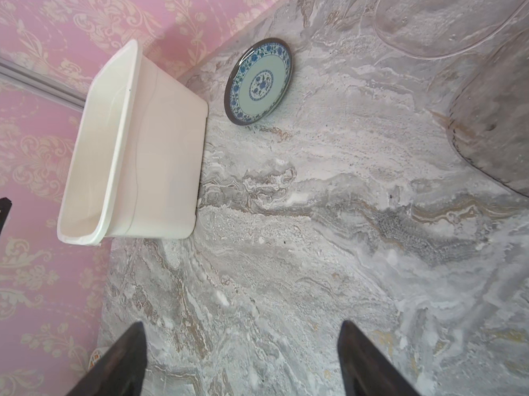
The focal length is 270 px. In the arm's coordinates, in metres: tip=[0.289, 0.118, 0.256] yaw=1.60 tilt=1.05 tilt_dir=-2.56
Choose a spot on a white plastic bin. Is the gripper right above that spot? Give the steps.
White plastic bin: pixel (161, 158)
Spot straight below the gripper: (408, 313)
Error right in the picture ≈ -0.312 m
Error up in the picture ≈ 0.221 m
Picture right, in the arm's axes = (cos(yaw), sin(yaw)) = (cos(1.60), sin(1.60)) = (-0.029, 1.000)
Picture up, in the arm's axes = (-sin(yaw), cos(yaw)) = (-1.000, -0.029)
Move = error right * picture right + error up * picture up = -0.312 * (-0.029, 1.000) + 0.221 * (-1.000, -0.029) = (-0.212, -0.318) m
Target = tip + move = (0.289, 0.118) + (-0.212, -0.318) = (0.077, -0.200) m
Distance to move = sqrt((-0.212)^2 + (-0.318)^2) = 0.382 m
Lined up (within 0.02 m)? 0.382 >= 0.02, so no
